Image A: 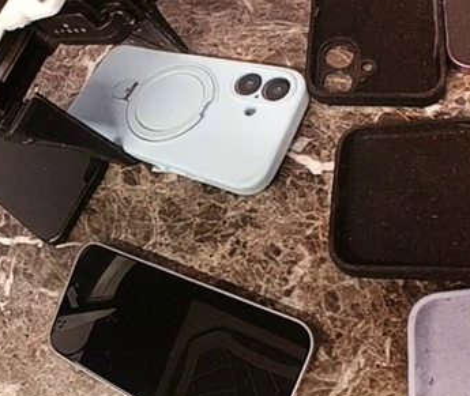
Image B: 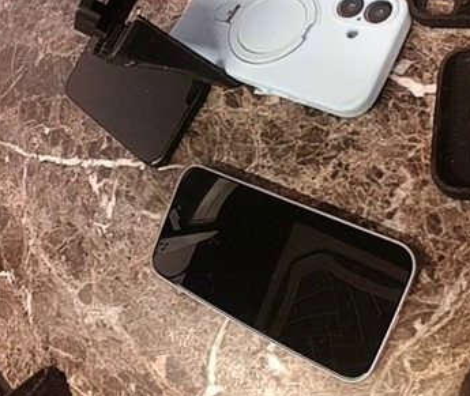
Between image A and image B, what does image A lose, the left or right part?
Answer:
left
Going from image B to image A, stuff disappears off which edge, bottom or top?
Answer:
bottom
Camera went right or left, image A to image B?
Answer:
left
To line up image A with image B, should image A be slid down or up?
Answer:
up
